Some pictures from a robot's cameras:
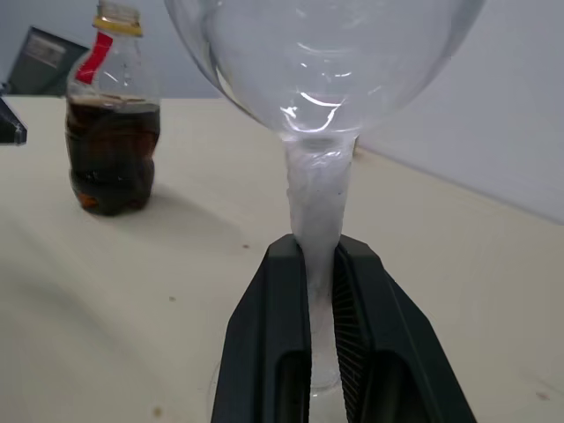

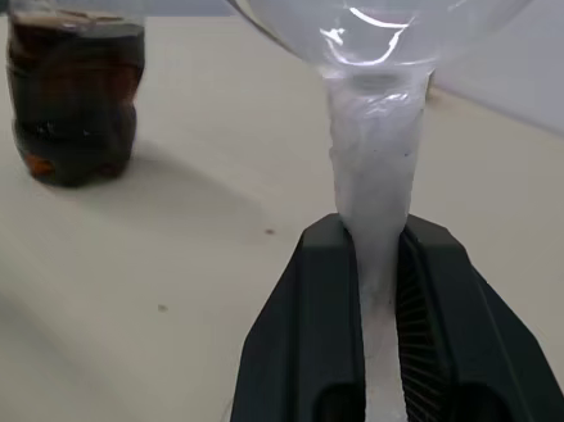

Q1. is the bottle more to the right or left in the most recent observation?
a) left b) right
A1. a

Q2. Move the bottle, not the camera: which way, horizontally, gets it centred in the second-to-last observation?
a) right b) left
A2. a

